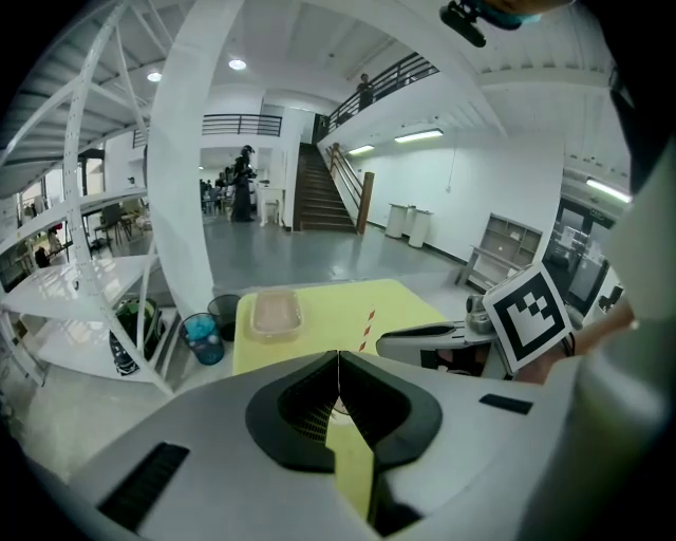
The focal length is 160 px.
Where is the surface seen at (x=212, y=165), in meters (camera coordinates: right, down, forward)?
(-4.405, -3.694, 4.270)

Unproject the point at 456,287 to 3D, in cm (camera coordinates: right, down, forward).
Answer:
(184.6, 29.9, 209.6)

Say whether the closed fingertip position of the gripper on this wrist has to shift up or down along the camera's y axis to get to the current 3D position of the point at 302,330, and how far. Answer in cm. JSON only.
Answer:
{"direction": "down", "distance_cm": 10.4}

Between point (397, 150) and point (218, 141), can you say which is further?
point (218, 141)

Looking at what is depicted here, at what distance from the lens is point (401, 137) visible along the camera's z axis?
102.26 inches

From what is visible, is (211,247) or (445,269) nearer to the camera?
(211,247)

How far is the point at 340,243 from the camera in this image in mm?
2532

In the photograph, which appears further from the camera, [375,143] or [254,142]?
[254,142]

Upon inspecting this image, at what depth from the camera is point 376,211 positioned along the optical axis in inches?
175.07

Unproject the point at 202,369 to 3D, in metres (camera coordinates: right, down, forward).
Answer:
(-0.891, 0.674, 0.770)

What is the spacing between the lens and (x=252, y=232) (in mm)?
2531

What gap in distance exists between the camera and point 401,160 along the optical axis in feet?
10.95

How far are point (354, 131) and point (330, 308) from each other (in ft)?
13.90

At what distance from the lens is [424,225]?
2.88 meters

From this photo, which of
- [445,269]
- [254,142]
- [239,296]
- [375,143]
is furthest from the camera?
[254,142]

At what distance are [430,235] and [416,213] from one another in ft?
1.87

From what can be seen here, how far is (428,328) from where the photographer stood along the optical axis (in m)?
0.18

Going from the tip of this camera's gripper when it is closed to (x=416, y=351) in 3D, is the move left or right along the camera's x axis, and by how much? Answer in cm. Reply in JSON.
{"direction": "right", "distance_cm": 7.6}

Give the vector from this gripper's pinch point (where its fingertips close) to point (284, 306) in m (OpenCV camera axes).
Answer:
(-0.139, 0.045, 0.282)

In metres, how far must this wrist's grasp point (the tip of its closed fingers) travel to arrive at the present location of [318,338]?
0.29

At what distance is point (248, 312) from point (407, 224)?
12.205 ft

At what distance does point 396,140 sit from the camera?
2.75m

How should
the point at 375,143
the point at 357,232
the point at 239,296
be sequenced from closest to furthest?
the point at 239,296
the point at 357,232
the point at 375,143

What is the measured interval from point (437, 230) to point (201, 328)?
378.4 centimetres

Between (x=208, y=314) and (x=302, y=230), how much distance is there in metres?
2.28

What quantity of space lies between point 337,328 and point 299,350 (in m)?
0.12

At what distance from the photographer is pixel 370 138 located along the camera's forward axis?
11.868ft
